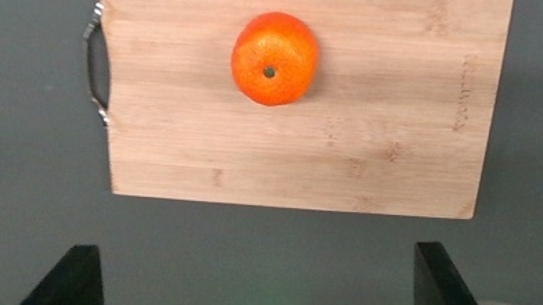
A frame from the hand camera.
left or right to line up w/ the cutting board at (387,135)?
right
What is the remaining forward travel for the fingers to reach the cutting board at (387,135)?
~300 millimeters
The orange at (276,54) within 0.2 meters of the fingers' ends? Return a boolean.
false
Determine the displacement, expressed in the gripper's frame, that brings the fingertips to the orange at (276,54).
3 millimeters to the left / 57 millimeters up / 230 millimeters forward
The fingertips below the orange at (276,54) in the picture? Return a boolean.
true
